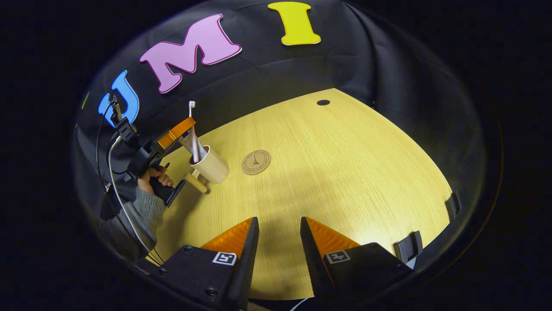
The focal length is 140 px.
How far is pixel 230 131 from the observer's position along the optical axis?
57.9cm

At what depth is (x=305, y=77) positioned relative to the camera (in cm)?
49.9

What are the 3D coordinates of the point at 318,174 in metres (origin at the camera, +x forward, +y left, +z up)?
(0.294, -0.092, -0.037)

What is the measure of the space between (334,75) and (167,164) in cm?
99.9

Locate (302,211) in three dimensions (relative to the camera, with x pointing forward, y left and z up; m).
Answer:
(0.248, -0.049, -0.115)

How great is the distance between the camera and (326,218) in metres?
0.220

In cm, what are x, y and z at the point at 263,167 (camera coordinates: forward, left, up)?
(36.4, 3.5, -2.4)

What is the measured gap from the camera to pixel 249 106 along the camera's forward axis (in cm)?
57.9

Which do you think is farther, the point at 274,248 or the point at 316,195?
the point at 316,195

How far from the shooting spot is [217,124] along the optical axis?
2.007 feet

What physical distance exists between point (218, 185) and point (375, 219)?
15.90 inches

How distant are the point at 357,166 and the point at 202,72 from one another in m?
0.601

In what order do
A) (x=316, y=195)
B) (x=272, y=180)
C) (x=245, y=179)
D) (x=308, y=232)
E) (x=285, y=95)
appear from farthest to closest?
1. (x=285, y=95)
2. (x=245, y=179)
3. (x=272, y=180)
4. (x=316, y=195)
5. (x=308, y=232)

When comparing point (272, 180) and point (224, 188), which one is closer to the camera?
point (272, 180)

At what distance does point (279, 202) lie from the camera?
28.0cm

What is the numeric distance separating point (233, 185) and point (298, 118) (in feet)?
1.103

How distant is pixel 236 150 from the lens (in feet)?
1.523

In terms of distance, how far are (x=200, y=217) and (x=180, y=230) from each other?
0.114 m

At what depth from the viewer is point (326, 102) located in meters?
0.493

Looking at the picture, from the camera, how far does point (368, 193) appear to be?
0.217 meters

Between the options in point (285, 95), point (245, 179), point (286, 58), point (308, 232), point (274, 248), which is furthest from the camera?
point (285, 95)

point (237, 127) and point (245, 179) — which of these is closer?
point (245, 179)

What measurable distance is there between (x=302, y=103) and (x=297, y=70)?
0.172 meters
